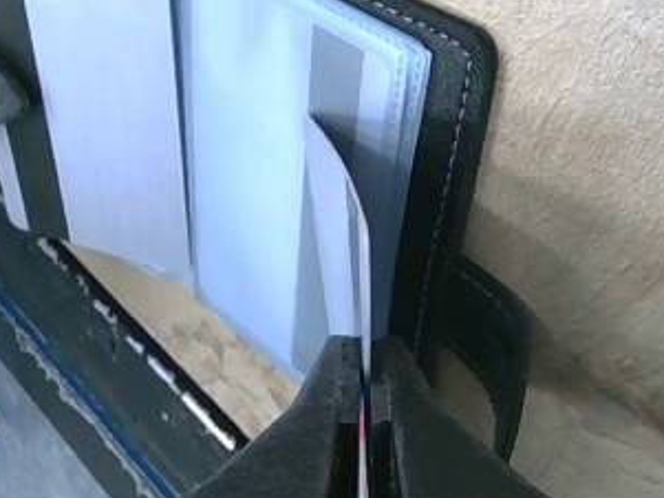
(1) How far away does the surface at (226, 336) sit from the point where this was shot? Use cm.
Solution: 24.1cm
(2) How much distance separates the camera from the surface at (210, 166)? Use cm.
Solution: 19.3cm
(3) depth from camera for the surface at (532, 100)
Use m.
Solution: 0.129m
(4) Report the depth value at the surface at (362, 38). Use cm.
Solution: 14.3cm
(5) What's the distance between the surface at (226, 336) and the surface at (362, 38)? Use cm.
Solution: 11.9cm
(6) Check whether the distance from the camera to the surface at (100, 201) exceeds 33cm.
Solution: nope
